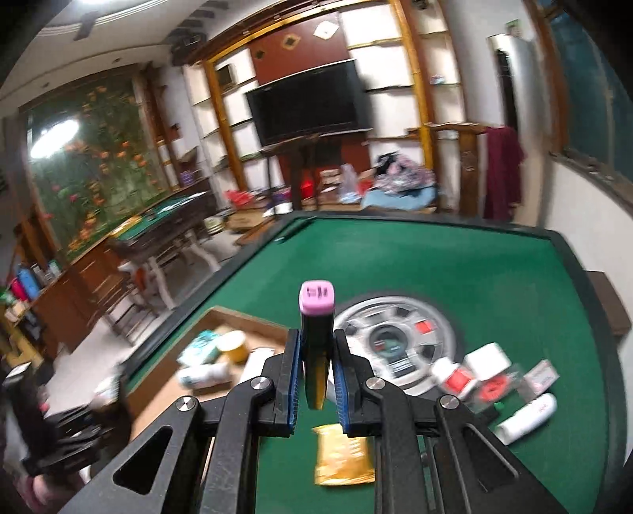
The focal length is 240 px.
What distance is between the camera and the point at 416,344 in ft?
1.02

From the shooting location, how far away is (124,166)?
6.943 feet

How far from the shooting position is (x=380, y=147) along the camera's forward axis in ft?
6.41

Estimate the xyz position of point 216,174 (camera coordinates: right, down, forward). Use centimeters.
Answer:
(-126.8, -129.8, 284.2)

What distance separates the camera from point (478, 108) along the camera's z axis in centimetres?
124.0

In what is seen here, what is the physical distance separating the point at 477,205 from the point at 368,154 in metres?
1.31

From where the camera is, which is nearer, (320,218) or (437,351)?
(437,351)

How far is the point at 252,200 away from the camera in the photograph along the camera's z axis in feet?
8.68

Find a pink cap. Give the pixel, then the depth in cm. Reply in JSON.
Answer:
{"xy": [317, 297], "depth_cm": 8.4}

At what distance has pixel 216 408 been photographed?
0.07 metres

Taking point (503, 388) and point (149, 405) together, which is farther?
point (149, 405)

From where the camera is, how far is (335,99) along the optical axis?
67.84 inches

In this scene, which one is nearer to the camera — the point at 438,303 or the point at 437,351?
the point at 437,351

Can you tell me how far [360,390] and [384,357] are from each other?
258 millimetres

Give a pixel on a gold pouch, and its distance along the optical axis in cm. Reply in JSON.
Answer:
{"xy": [342, 455], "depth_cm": 19.4}

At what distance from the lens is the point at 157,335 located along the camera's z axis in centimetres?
43.3

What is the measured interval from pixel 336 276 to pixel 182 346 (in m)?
0.32

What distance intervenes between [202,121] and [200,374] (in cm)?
317.5

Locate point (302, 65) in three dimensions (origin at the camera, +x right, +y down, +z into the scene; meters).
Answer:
(-0.099, -1.971, 1.686)
